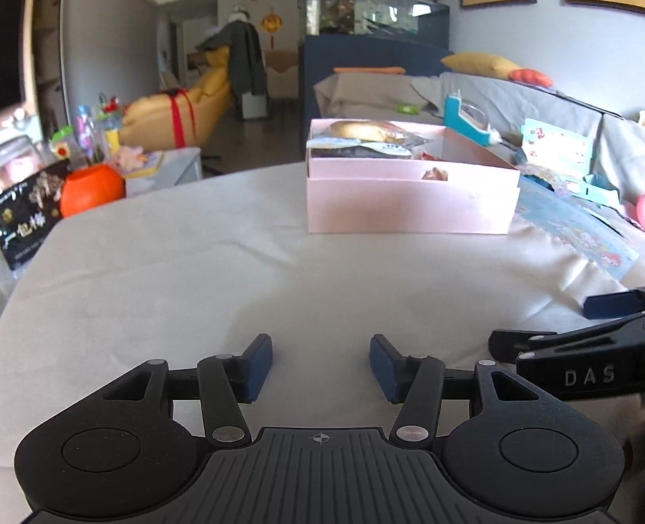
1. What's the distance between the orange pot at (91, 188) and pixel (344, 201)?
About 51.0 cm apart.
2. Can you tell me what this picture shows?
A black gripper reaches over a table with a pale cover toward an open pink box holding packaged items, with a cluttered living space behind it.
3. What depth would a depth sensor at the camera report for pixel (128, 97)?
310.1 cm.
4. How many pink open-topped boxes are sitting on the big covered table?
Just one
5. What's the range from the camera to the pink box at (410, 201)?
Maybe 25.3 cm.
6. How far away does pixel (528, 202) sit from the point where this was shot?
I'd say 54.1 cm.
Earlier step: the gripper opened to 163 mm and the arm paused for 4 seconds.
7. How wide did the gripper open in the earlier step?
163 mm
